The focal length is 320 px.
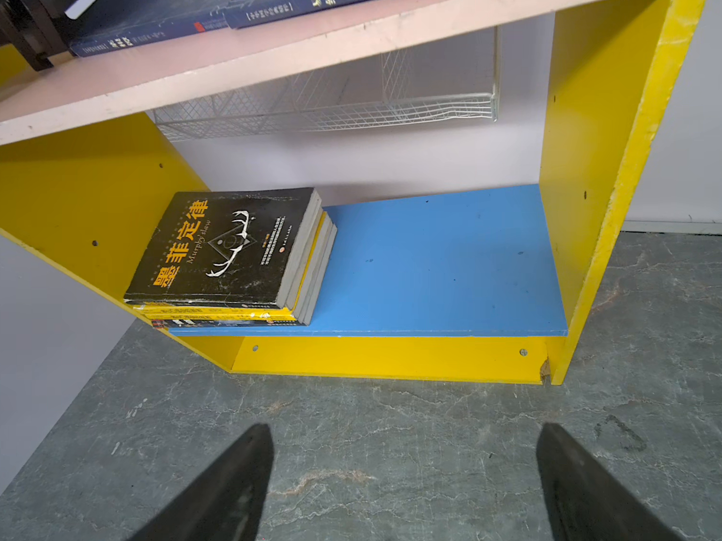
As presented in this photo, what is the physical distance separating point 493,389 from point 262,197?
379 mm

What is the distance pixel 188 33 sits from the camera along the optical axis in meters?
0.211

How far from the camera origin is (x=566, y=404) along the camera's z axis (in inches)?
14.58

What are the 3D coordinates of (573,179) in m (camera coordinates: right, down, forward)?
(0.173, -0.069, 0.237)

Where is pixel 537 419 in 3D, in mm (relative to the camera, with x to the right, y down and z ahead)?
(218, 171, 374)

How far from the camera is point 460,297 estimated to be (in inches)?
13.51

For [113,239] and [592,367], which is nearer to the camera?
[592,367]

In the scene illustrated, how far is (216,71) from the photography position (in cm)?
16.4

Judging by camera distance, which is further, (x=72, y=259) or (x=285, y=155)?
(x=285, y=155)

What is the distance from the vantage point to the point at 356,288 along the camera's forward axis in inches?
15.81

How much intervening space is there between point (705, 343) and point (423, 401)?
0.361 metres

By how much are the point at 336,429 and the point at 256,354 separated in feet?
0.629

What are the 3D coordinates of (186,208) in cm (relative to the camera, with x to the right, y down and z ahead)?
(-22.7, -7.8, 45.9)

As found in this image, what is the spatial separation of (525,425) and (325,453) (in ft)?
0.861

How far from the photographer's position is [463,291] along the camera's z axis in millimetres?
346

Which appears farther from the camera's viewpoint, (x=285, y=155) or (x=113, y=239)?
(x=285, y=155)

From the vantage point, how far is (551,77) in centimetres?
28.5

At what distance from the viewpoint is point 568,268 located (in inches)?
10.71

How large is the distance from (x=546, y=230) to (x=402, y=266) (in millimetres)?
175

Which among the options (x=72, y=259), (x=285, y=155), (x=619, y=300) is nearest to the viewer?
(x=72, y=259)

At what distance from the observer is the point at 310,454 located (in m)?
0.453

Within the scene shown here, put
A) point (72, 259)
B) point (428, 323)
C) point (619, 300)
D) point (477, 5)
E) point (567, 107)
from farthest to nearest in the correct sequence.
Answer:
1. point (619, 300)
2. point (72, 259)
3. point (428, 323)
4. point (567, 107)
5. point (477, 5)

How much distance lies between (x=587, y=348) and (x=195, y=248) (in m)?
0.515
